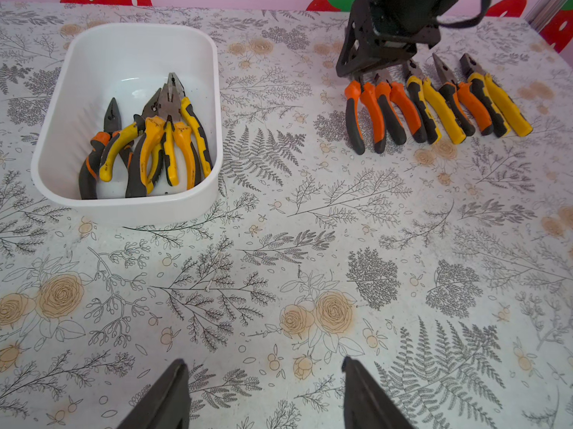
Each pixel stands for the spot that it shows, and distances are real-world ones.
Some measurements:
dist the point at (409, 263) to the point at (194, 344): 224 mm.
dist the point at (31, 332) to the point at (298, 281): 235 mm.
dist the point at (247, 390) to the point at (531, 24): 884 mm.
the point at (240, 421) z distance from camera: 194 mm.
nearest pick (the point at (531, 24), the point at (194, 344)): The point at (194, 344).
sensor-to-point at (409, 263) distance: 273 mm.
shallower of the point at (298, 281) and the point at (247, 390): The point at (247, 390).
